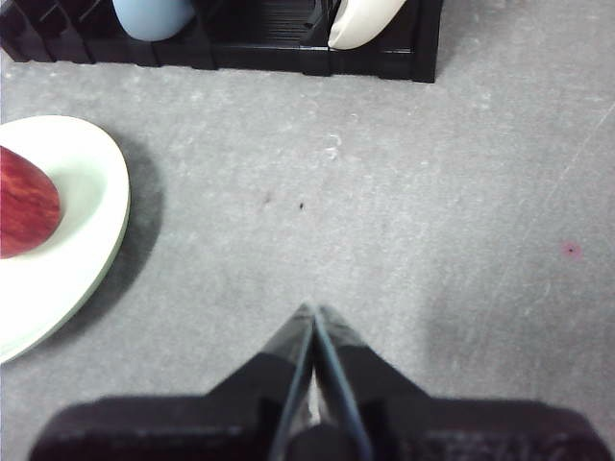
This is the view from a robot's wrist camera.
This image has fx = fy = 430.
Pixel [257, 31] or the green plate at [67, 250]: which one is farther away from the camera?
pixel [257, 31]
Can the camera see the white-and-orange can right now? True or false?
False
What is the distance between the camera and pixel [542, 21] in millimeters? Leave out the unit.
327
